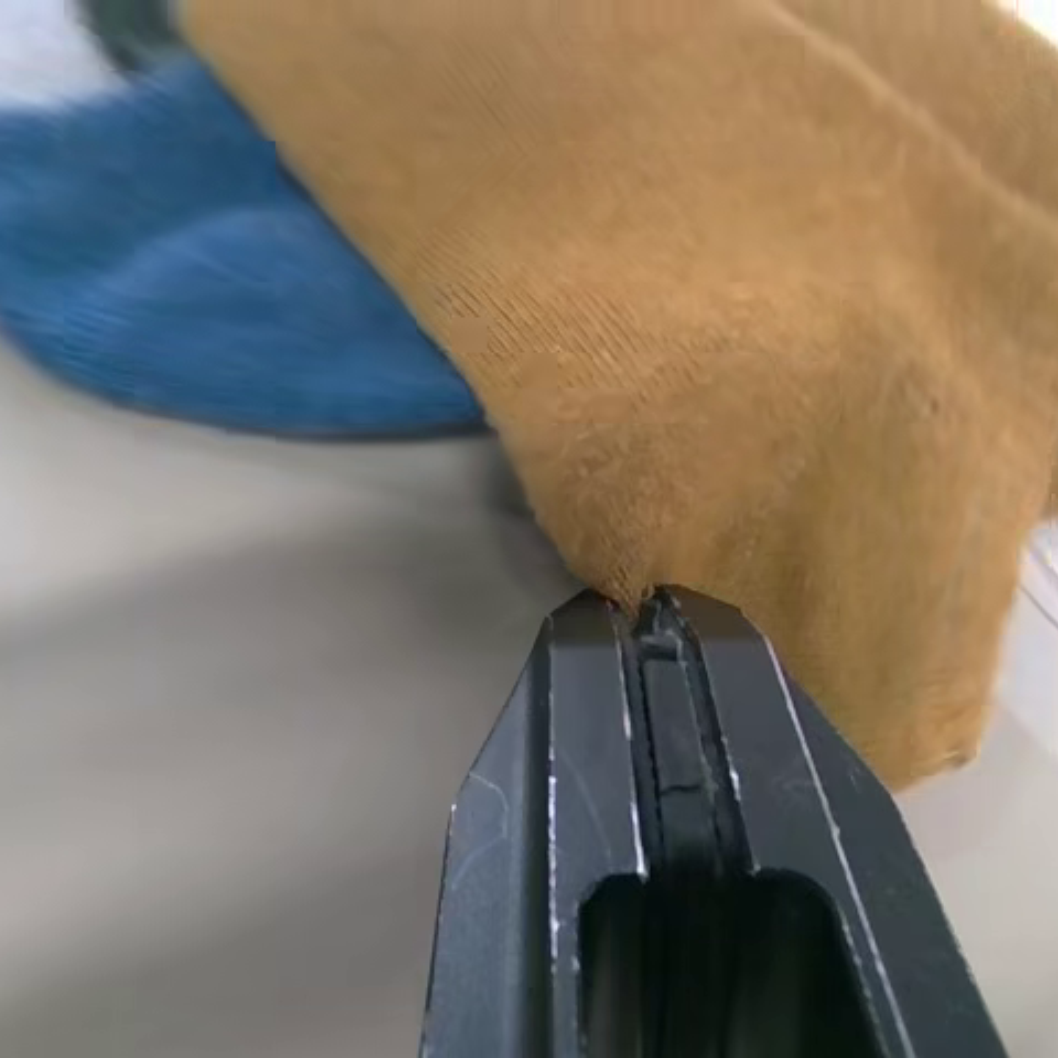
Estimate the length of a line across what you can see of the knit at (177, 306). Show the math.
Real size ≈ 3.9 cm
Edges: (78, 387), (309, 200)
Apparent size = √((309 − 78)² + (387 − 200)²) = 297 px
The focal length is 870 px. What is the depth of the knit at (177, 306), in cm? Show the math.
Distance = focal length × real size / apparent size = 870 × 3.9 / 297 = 11.4 cm
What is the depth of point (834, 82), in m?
0.121
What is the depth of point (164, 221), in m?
0.114
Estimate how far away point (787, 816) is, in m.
0.061
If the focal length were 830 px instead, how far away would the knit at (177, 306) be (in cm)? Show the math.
Distance = focal length × real size / apparent size = 830 × 3.9 / 297 = 10.9 cm
